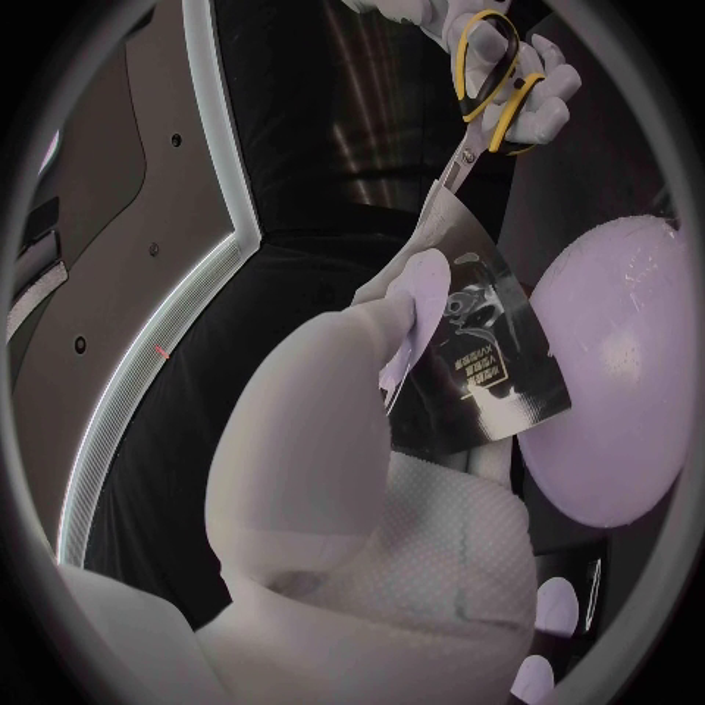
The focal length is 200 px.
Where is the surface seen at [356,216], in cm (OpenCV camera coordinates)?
(0.9, -69.2, 114.5)

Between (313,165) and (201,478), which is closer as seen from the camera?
(201,478)

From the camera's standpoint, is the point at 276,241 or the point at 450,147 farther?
the point at 276,241

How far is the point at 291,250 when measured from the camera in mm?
1361

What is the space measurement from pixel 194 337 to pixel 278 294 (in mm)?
618

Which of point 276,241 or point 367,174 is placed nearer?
point 367,174

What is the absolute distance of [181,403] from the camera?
787mm

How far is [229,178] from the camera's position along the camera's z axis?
106.1 centimetres

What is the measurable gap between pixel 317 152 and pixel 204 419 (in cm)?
128.9

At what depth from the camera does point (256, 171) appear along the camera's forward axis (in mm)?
1122

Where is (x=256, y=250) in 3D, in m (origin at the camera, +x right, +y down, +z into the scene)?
(-0.838, -0.702, 1.489)

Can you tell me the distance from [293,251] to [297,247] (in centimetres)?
4.2

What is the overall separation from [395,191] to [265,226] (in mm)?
1110

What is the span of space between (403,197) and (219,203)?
1249 millimetres

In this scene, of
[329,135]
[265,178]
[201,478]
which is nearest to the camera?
[201,478]

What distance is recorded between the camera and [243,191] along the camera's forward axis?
1.190 meters

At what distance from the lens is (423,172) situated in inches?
32.72

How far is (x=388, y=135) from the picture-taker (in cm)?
77.0

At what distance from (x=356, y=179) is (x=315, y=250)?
1.519ft

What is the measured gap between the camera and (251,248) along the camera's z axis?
1447mm

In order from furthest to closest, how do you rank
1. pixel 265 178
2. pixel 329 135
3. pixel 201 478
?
pixel 265 178 → pixel 329 135 → pixel 201 478

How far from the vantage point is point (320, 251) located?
1.242 m

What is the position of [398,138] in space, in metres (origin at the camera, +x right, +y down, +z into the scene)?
(0.221, -0.862, 0.764)
